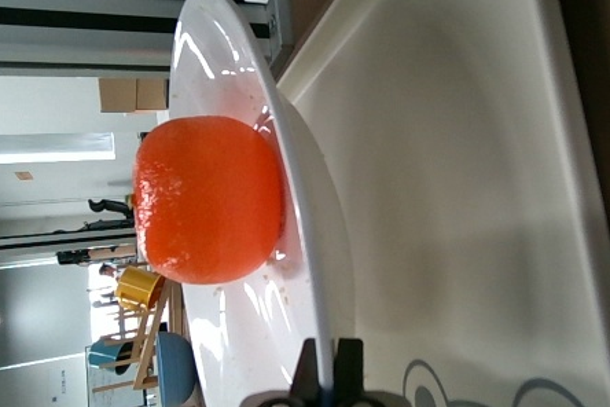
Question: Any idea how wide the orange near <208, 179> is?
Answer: 5.4 cm wide.

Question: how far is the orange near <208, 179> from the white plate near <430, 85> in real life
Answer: My estimate is 8.5 cm.

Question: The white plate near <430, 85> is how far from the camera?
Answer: 18.4 cm, roughly.

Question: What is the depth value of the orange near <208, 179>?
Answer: It's 19.0 cm away.

